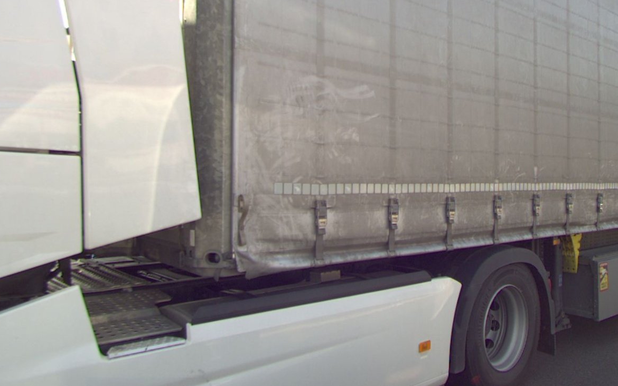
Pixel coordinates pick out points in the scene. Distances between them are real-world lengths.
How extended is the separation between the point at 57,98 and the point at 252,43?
0.85m

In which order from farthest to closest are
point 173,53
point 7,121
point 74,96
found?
point 173,53 → point 74,96 → point 7,121

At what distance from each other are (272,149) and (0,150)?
1.06m

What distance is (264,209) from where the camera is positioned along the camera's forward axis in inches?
93.6

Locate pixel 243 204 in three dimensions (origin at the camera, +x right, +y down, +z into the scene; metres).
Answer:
(-0.28, 0.05, 2.28)

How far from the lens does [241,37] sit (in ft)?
7.46

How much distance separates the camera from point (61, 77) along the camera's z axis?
1884 millimetres

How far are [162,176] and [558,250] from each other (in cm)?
384

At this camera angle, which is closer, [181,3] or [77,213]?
[77,213]

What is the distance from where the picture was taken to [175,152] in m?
2.10

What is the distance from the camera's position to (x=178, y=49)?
210 centimetres

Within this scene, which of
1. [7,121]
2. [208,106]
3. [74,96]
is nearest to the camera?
[7,121]

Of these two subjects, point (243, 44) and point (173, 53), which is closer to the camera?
point (173, 53)

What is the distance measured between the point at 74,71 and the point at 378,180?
147 cm

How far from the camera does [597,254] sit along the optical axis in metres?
5.18

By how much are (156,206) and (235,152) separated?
419 millimetres

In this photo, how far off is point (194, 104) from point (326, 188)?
71cm

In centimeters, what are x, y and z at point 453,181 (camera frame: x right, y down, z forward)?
(86, -6, 310)

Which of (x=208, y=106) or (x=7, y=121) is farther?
(x=208, y=106)

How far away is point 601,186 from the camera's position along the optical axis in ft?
14.5

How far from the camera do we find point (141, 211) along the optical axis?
2023 millimetres

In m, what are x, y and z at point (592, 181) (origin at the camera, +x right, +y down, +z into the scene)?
(2.39, -0.09, 4.35)

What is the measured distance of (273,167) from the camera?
2.39m
